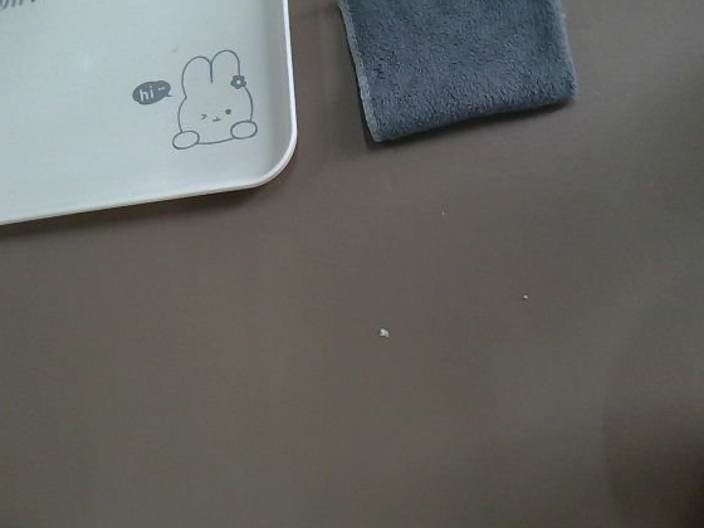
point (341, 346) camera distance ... 34.9cm
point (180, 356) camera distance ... 37.2cm
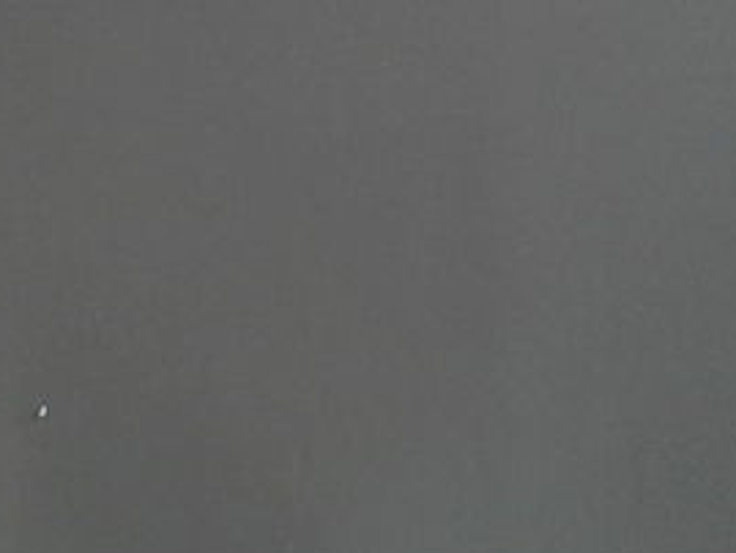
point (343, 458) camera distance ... 27.5cm
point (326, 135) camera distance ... 28.4cm
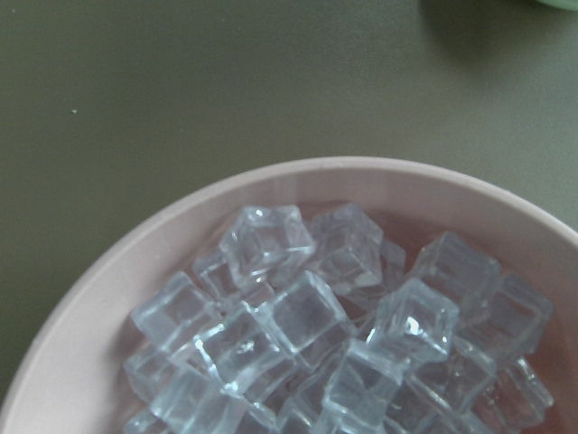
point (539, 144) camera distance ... 21.8cm
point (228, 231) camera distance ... 14.3cm
